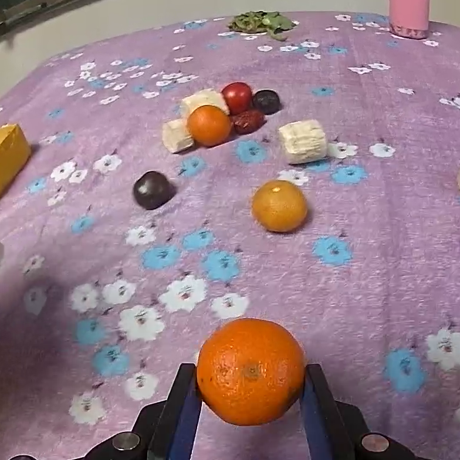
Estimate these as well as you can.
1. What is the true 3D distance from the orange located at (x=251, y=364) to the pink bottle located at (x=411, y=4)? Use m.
0.583
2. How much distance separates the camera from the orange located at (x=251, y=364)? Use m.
0.103
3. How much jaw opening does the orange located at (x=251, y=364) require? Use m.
0.033
